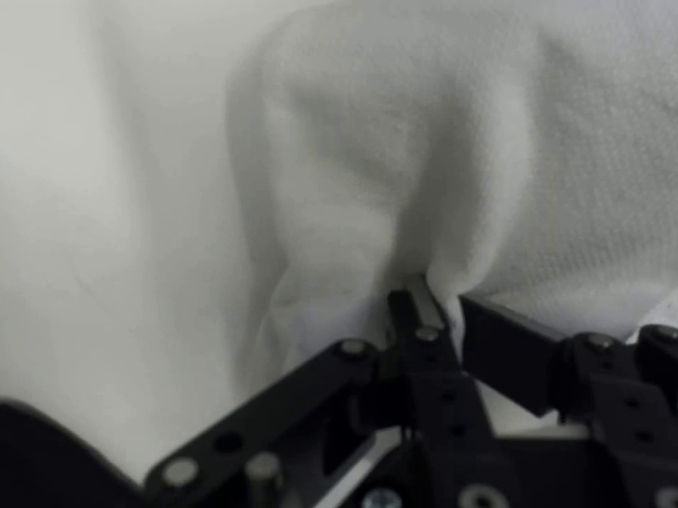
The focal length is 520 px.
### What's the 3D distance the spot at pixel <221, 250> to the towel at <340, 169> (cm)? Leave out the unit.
4.9

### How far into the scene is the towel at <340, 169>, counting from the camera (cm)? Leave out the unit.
15.7

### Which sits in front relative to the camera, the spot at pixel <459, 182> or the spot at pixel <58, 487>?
spot at pixel <459, 182>

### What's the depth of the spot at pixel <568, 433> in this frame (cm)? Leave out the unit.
9.2

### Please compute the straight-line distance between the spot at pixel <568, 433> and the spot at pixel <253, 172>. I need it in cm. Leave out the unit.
11.3

